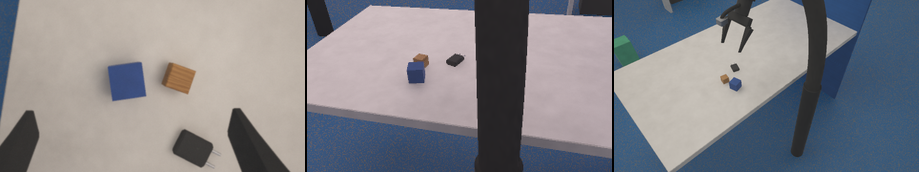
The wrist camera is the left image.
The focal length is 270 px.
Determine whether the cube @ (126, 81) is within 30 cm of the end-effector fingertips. yep
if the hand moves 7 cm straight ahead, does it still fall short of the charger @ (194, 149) yep
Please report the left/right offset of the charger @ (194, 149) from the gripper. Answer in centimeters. right by 8.3
